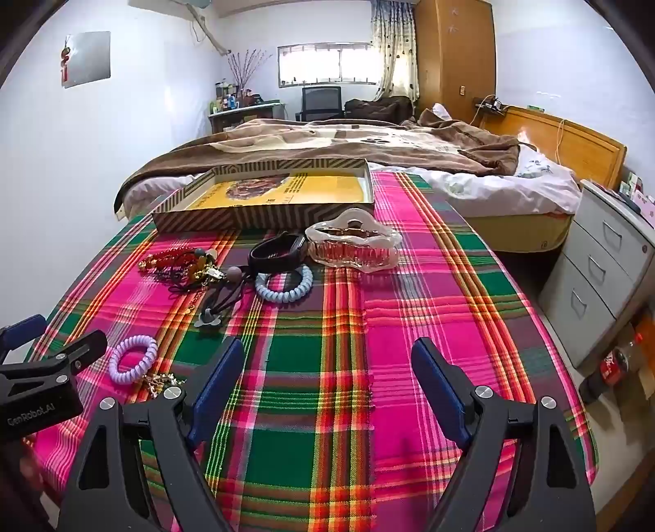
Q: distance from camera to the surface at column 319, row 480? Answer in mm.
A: That's 101 millimeters.
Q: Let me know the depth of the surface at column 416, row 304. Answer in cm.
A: The surface at column 416, row 304 sits about 20.1 centimeters away.
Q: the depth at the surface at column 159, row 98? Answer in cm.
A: Depth: 126.9 centimeters.
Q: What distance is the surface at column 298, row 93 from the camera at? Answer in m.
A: Roughly 2.273 meters from the viewpoint.
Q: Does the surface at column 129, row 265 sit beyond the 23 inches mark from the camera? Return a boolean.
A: False
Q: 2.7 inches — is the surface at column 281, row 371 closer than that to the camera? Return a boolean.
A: False
